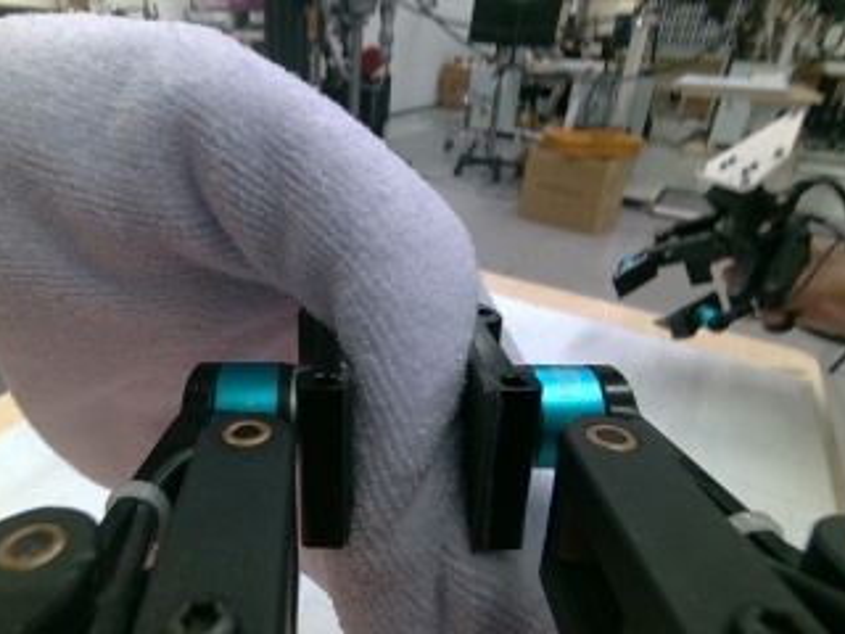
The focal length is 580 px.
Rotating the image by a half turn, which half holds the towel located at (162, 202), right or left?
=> Right.
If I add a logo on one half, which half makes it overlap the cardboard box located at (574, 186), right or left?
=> Right.
